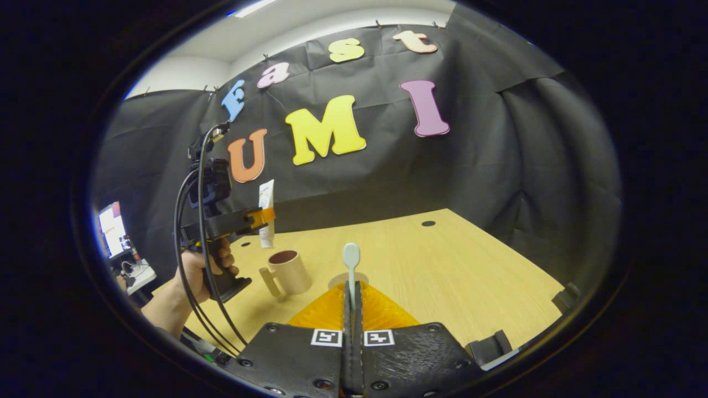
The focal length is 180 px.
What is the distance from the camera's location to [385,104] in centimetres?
63.6

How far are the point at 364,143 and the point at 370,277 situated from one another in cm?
56.9

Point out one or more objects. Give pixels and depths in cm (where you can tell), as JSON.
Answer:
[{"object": "lit monitor", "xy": [112, 226]}, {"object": "pale wooden tabletop", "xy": [442, 265], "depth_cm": 33.7}]

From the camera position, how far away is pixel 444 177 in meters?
0.656

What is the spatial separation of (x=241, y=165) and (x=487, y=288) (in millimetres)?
1193

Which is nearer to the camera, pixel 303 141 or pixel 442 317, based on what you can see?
pixel 442 317

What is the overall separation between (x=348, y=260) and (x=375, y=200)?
618 millimetres

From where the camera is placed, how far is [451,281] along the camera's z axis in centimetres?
27.6

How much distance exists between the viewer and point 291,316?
0.255 meters

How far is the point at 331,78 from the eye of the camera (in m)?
0.674

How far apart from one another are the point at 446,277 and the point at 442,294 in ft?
0.181

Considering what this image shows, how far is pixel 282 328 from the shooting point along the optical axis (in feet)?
0.206

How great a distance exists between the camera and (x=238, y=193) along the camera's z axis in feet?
2.927

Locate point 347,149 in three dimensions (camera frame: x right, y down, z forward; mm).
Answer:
(-32, -258, 712)

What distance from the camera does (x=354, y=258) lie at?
5.38 inches

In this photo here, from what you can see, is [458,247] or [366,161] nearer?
[458,247]

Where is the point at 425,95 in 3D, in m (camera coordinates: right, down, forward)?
(0.288, -0.506, 0.562)

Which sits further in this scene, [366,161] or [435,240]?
[366,161]
